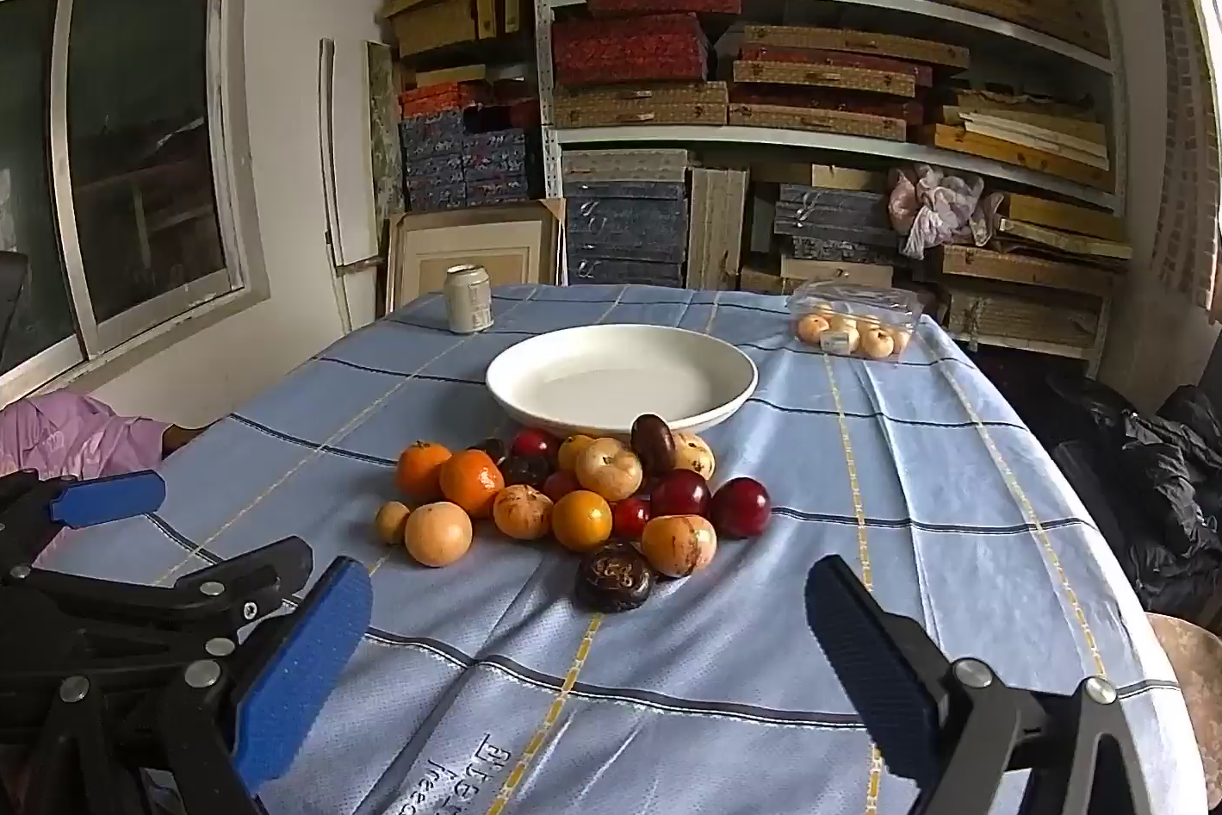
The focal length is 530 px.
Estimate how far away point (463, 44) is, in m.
1.504
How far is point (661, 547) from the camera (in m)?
0.292
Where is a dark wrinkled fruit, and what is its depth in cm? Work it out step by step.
Pixel: (617, 575)
Edge pixels: (577, 578), (653, 578)
Size in pixels = 653 − 577 = 76 px
Physical size ≈ 4.3 cm
Depth = focal length × physical size ÷ size in pixels = 530 × 4.3 ÷ 76 = 30.0 cm
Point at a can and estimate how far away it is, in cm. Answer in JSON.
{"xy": [468, 283], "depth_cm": 69.9}
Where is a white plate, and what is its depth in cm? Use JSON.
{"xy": [592, 377], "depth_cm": 55.3}
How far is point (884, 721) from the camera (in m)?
0.070
